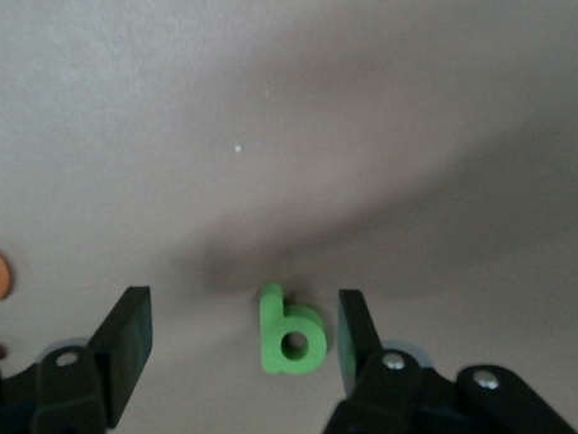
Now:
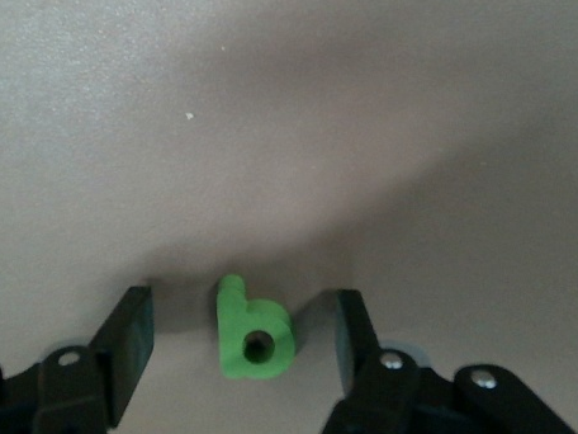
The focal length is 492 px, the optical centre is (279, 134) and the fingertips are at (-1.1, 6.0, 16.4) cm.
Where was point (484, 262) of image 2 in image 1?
[495, 262]
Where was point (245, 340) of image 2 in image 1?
[283, 340]
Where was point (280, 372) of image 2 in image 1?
[314, 368]
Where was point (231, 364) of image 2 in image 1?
[271, 361]
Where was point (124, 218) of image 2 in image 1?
[178, 230]
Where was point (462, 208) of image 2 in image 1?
[475, 212]
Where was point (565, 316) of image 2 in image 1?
[571, 314]
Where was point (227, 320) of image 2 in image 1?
[267, 322]
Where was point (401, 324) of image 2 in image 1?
[419, 322]
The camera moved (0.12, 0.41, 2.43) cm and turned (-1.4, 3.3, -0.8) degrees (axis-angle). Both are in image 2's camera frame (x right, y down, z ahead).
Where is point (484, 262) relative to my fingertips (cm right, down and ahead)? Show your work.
Same point in image 1: (495, 262)
Lens distortion: small
With the camera's turn undone = (495, 262) rotated by (1.4, -3.3, 0.8) degrees = (459, 249)
Disparity in x = 459 - 484 = -25 px
Pixels from centre = 459 - 279 = 180 px
Depth = (focal length * move right - pixels from centre * move ahead) / disparity = (492 * 0.12 - 180 * 2.43) / (-25) = (59.04 - 437.4) / (-25) = -378.36 / (-25) = 15.1 cm
Right of the camera = (x - centre x) * depth / focal length = (484 - 279) * 15.1 / 492 = 6.3 cm
Down from the camera = (y - centre y) * depth / focal length = (262 - 134) * 15.1 / 492 = 3.9 cm
Offset = (right, down, depth) - fingertips = (6.3, 3.9, 15.1) - (-1.1, 6.0, 16.4) = (7.4, -2.1, -1.3) cm
Between the fingers? no
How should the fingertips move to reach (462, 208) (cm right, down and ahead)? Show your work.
Same point in image 1: (475, 212)
Lens distortion: small
With the camera's turn undone = (475, 212) rotated by (1.4, -3.3, 0.8) degrees = (441, 201)
Disparity in x = 441 - 462 = -21 px
Pixels from centre = 441 - 279 = 162 px
Depth = (focal length * move right - pixels from centre * move ahead) / disparity = (492 * 0.12 - 162 * 2.43) / (-21) = (59.04 - 393.66) / (-21) = -334.62 / (-21) = 15.9 cm
Right of the camera = (x - centre x) * depth / focal length = (462 - 279) * 15.9 / 492 = 5.9 cm
Down from the camera = (y - centre y) * depth / focal length = (208 - 134) * 15.9 / 492 = 2.4 cm
Offset = (right, down, depth) - fingertips = (5.9, 2.4, 15.9) - (-1.1, 6.0, 16.4) = (7.0, -3.6, -0.5) cm
Between the fingers? no
